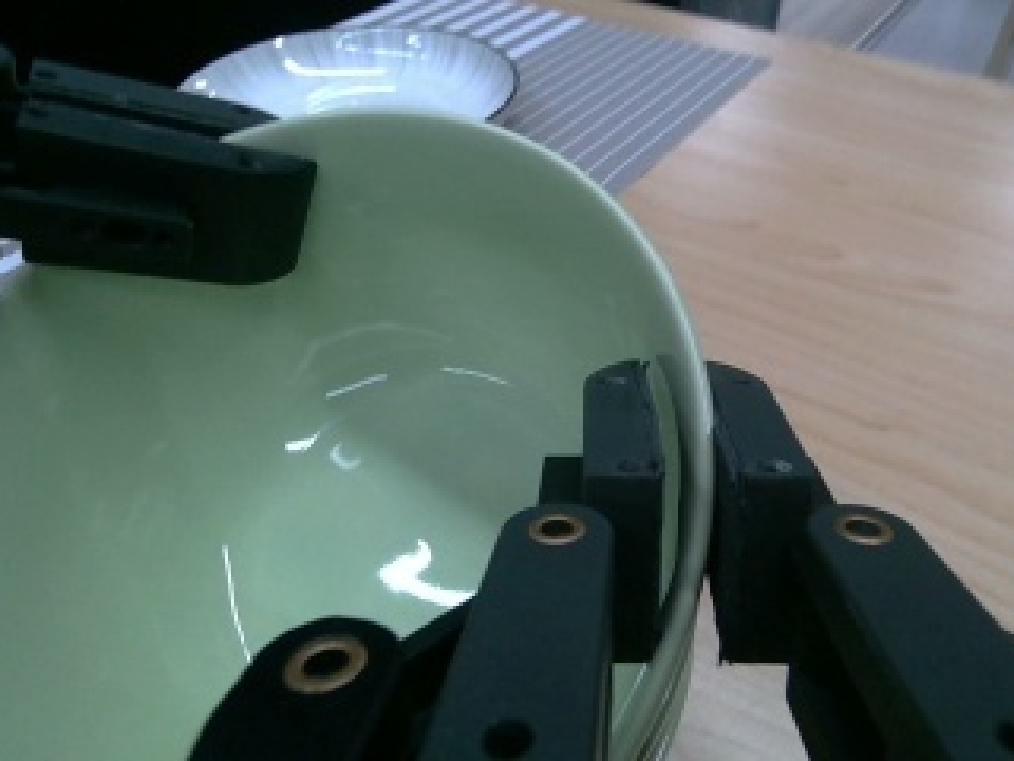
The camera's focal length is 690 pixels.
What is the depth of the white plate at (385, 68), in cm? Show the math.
Real size ≈ 17.4 cm
Opposite edges: (204, 69), (515, 74)
Apparent size = √((515 - 204)² + (74 - 69)²) = 311 px
Distance from the camera = focal length · real size / apparent size = 690 · 17.4 / 311 = 38.6 cm
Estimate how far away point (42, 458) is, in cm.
10.4
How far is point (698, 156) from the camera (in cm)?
37.7
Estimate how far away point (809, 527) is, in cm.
6.9
